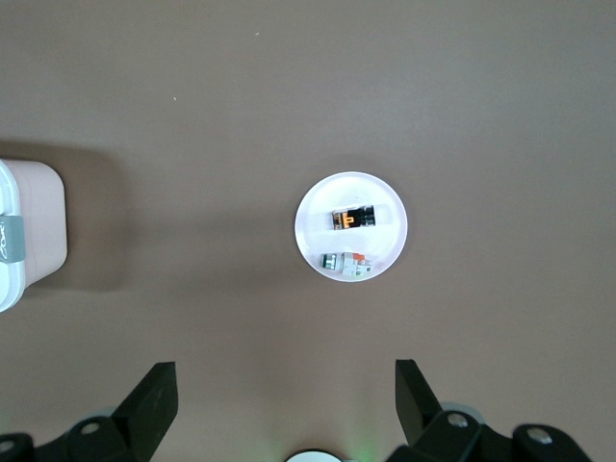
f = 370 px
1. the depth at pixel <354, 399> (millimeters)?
It's roughly 698 mm from the lens.
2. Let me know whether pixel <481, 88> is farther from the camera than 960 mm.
no
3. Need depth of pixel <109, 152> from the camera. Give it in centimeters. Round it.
About 63 cm from the camera.
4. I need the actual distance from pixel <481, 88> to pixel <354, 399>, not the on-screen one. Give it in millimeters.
They're about 585 mm apart.
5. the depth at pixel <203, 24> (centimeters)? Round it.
Close to 58 cm.
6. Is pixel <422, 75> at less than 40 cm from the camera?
no
